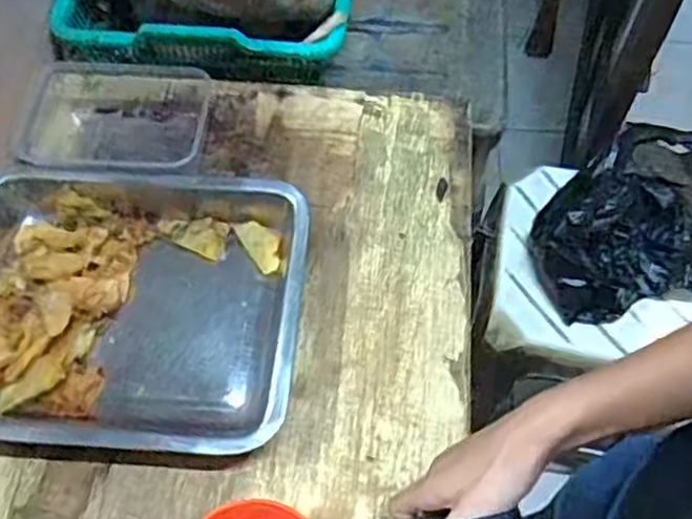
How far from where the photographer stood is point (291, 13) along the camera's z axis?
0.733 metres

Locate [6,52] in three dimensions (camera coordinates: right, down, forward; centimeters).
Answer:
(-31.0, -19.0, 67.0)

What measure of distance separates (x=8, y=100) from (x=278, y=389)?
372 mm

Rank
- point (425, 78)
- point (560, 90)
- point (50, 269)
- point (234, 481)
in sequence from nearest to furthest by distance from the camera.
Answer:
point (234, 481) < point (50, 269) < point (425, 78) < point (560, 90)

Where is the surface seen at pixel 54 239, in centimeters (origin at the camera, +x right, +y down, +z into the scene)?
(-25.7, -1.8, 64.8)

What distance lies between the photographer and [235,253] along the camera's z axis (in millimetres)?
657

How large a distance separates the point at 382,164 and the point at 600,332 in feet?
1.309

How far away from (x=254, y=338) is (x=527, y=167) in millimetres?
1154

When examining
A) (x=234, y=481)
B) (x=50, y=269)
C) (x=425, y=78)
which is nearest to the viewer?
(x=234, y=481)

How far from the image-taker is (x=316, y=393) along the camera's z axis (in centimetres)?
60.3

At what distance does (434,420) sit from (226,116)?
0.368 meters

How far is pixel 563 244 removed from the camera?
0.898m

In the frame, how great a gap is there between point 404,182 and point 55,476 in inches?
15.51

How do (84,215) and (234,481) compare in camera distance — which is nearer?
(234,481)

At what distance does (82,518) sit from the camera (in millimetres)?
564

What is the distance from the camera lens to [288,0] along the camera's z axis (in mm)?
718

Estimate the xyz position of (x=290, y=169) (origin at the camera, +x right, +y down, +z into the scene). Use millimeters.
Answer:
(-54, -87, 706)

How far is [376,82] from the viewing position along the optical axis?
0.849 meters

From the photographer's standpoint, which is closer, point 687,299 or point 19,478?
point 19,478

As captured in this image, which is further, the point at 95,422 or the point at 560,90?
the point at 560,90

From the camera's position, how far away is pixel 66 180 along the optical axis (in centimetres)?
65.7

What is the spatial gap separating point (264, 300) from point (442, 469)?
0.790 ft

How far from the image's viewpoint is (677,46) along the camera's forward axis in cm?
169.2
